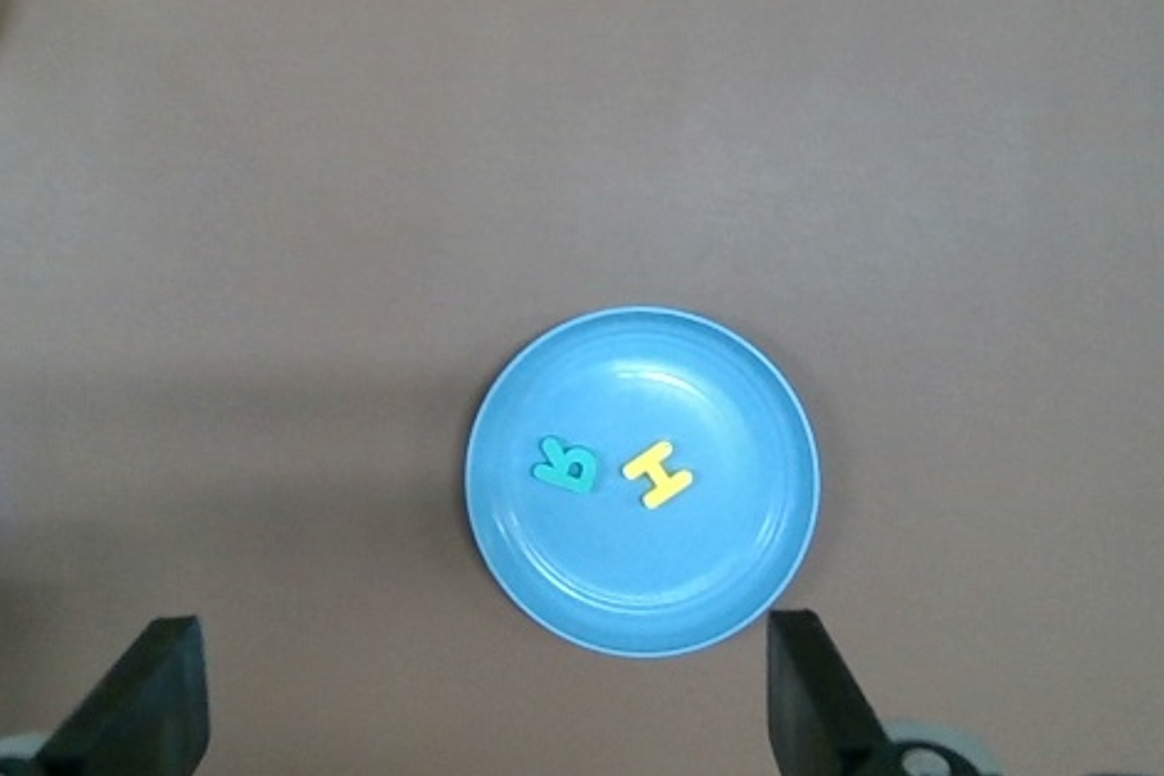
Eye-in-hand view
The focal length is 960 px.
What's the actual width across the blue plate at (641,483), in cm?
19.6 centimeters.

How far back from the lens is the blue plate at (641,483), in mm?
552 millimeters.

